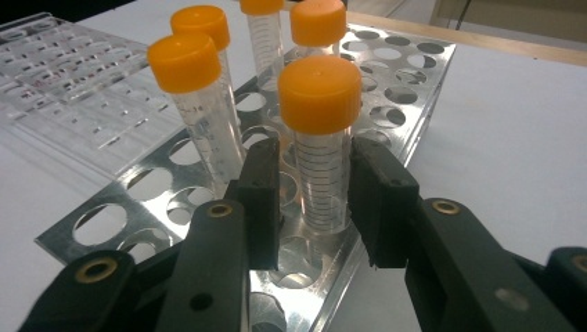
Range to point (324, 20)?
10.6cm
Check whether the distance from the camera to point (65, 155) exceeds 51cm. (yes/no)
no
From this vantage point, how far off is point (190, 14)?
11.2cm
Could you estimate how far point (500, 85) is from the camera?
31.5cm
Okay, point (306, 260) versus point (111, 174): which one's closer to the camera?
point (306, 260)
